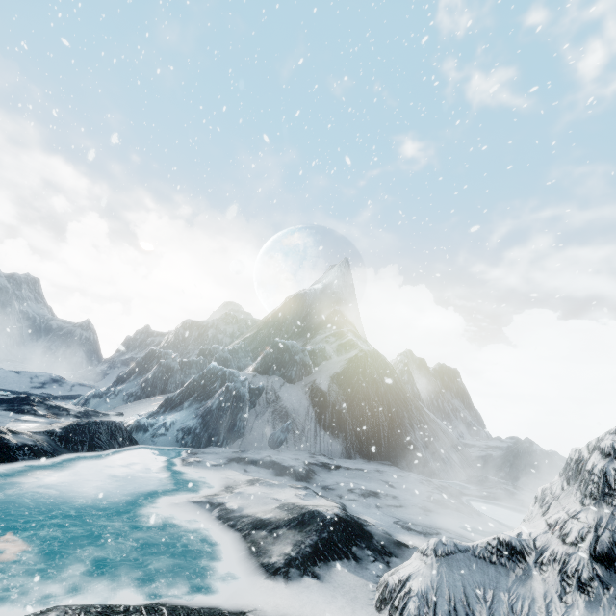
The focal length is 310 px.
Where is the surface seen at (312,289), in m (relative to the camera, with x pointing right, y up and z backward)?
(0.82, 3.56, -58.38)

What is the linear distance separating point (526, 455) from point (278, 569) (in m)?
31.6

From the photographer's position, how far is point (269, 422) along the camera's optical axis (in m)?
24.8

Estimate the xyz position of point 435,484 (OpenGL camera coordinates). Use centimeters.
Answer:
(771, -1067, -1861)

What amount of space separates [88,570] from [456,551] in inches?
299

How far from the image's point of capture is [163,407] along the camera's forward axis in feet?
76.5

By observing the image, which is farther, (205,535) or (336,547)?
(205,535)

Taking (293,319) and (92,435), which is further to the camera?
(293,319)

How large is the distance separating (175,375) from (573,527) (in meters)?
35.7

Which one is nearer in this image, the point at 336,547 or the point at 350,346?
the point at 336,547

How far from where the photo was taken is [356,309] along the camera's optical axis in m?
59.1

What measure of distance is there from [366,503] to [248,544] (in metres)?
6.62

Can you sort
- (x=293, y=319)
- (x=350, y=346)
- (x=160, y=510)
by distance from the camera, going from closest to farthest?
(x=160, y=510) < (x=350, y=346) < (x=293, y=319)

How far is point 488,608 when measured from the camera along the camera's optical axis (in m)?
5.37

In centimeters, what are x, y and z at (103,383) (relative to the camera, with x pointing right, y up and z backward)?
(-4868, -1798, -7331)

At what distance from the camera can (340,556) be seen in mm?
7344

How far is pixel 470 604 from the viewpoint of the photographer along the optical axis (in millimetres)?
5426

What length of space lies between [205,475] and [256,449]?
8358mm

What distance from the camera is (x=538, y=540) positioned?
6.52 m

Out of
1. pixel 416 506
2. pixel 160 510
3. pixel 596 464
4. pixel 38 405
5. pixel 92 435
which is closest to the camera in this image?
pixel 596 464

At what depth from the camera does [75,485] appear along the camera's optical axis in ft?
35.9

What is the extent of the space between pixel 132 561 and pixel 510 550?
8.01m

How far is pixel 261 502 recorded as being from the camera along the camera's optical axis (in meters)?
10.3
